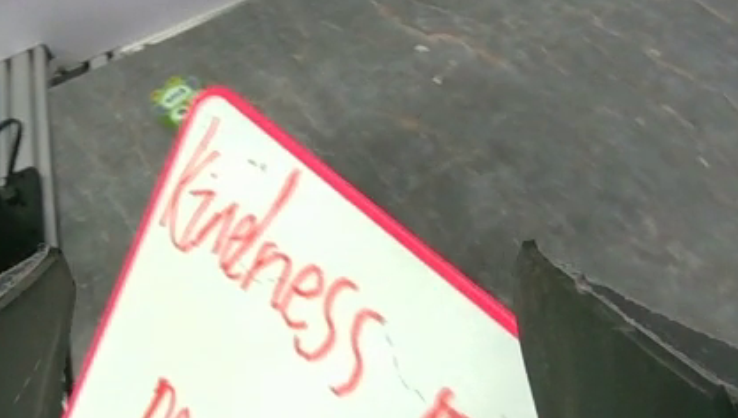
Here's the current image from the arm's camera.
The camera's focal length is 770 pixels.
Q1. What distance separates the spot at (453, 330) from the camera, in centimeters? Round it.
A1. 33 cm, roughly.

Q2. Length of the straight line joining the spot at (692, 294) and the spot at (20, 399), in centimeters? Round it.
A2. approx 50 cm

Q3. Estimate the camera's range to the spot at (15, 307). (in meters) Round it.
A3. It's roughly 0.11 m from the lens.

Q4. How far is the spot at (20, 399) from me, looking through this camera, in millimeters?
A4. I'd say 111 mm.

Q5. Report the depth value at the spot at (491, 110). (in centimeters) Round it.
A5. I'd estimate 67 cm.

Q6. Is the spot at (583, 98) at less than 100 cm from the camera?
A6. yes

